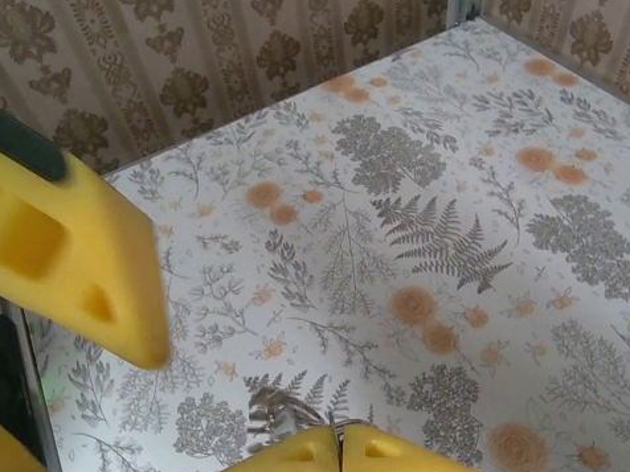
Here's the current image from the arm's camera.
Question: How do the spot at pixel (568, 324) and the spot at pixel (253, 54) compare, which is closer to the camera?
A: the spot at pixel (568, 324)
B: the spot at pixel (253, 54)
Answer: A

Question: From the camera, how far is the spot at pixel (40, 431)?
A: 16 centimetres
B: 9 centimetres
C: 26 centimetres
D: 43 centimetres
Answer: D

Question: What's the camera's distance to the spot at pixel (105, 115)?
A: 147 centimetres
B: 99 centimetres
C: 219 centimetres
D: 67 centimetres
Answer: D

Question: How far would I have to move to get from the spot at pixel (315, 296) to the spot at pixel (236, 415) in a straight line?
A: 5 centimetres
B: 22 centimetres
C: 8 centimetres
D: 13 centimetres
Answer: D

Question: What's the z-distance of the spot at pixel (315, 296) from the camera?
A: 166 centimetres
B: 90 centimetres
C: 49 centimetres
Answer: C

Question: Which object lies further away from the lens, the spot at pixel (93, 136) or the spot at pixel (236, 415)?
A: the spot at pixel (93, 136)
B: the spot at pixel (236, 415)
Answer: A

